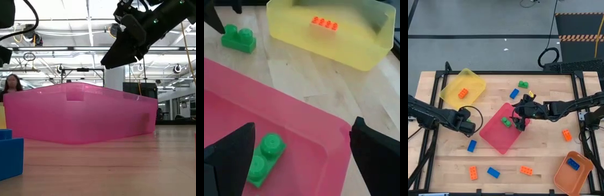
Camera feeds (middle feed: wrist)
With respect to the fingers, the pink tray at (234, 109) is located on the left.
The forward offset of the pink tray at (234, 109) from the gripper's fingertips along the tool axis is 15.9 centimetres.
